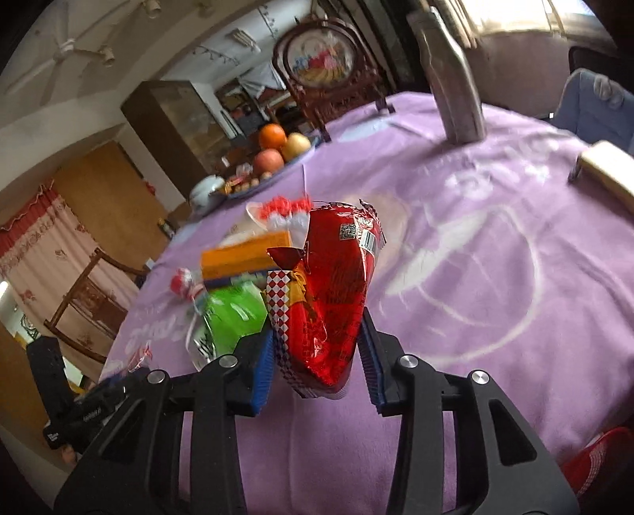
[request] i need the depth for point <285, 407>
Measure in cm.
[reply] 14.1 cm
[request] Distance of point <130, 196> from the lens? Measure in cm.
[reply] 192.3 cm
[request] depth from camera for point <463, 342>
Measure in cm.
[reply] 12.3 cm
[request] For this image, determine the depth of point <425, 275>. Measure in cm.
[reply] 17.4 cm
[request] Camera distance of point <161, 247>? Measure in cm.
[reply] 217.2 cm
